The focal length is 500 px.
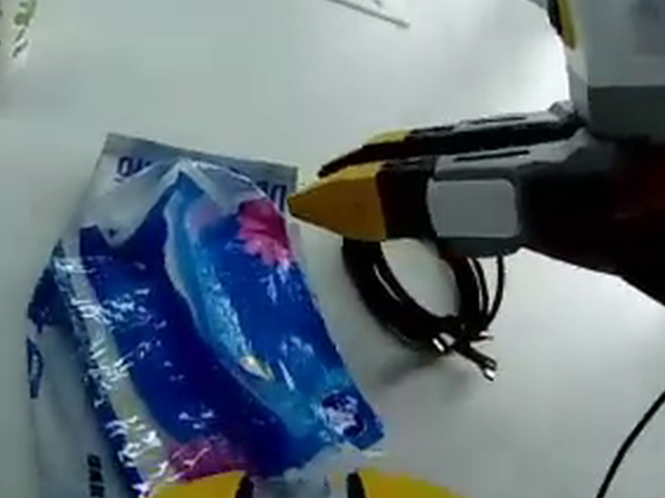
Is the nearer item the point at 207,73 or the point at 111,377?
the point at 111,377

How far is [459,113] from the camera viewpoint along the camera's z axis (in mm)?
468

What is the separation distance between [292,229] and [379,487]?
173 millimetres

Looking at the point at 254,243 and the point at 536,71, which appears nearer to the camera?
the point at 254,243

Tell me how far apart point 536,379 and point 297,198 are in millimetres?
211

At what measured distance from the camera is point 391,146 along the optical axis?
22.1 centimetres

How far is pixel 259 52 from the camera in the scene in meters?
0.362

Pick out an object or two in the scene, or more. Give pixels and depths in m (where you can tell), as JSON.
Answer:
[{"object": "cable", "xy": [428, 294]}, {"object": "blue plastic packet", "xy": [189, 344], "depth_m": 0.174}]

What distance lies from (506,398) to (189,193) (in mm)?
218

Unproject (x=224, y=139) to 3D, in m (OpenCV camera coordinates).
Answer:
(-0.064, -0.066, 0.288)

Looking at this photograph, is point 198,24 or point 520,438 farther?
point 198,24

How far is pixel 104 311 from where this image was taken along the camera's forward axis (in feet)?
0.566

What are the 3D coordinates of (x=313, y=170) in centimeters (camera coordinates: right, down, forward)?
(-1.2, -5.0, 31.0)

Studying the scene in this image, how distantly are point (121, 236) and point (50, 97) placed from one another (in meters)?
0.123

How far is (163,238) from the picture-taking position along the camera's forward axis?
18.5 cm

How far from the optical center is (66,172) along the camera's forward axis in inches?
8.69

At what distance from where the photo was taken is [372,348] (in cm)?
25.3

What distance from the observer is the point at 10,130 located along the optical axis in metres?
0.216
